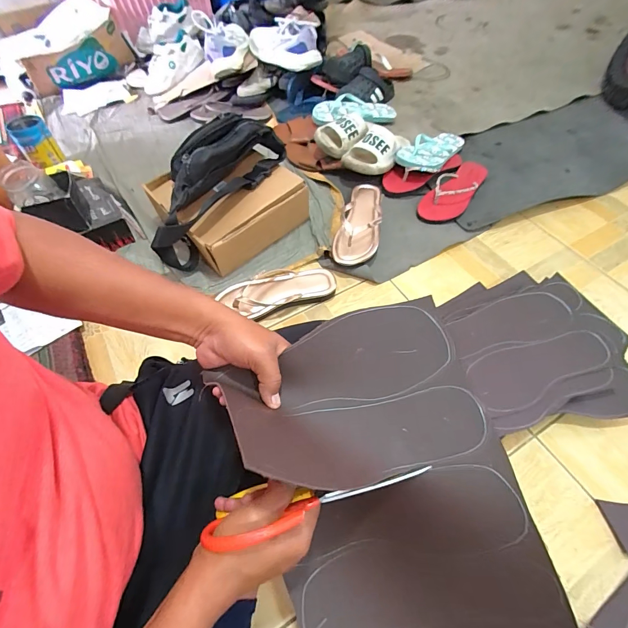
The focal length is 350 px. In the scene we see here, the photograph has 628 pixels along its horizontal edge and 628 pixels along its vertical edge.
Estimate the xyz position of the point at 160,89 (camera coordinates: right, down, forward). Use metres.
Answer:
(-0.534, -0.778, 1.204)

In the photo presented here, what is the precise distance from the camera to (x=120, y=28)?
1.178m

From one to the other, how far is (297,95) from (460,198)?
0.611 meters

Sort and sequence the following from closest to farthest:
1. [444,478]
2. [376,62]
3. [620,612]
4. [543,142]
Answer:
[444,478] → [620,612] → [543,142] → [376,62]

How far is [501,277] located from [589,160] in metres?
0.507

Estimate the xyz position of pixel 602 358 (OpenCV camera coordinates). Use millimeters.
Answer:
(465, 72, 560)

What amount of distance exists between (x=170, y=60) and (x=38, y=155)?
1.884 ft

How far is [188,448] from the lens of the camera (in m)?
0.396

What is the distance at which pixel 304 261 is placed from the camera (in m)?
0.756

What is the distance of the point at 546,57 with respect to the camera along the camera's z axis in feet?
4.194

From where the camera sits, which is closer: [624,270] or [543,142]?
[624,270]

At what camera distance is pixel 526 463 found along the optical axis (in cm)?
53.2

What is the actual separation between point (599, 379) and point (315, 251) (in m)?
0.551

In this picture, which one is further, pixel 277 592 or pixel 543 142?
pixel 543 142

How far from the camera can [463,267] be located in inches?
29.36

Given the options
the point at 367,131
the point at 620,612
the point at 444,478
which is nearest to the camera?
the point at 444,478

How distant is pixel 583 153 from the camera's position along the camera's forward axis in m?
0.928

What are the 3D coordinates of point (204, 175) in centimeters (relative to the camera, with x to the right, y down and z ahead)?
(-21.9, -27.7, 69.6)

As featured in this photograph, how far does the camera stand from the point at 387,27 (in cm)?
146.7

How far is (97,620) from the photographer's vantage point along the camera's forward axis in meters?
0.247

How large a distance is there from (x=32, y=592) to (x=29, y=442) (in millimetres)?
86

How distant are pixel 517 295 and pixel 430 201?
322mm

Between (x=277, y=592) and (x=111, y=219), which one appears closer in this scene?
(x=277, y=592)
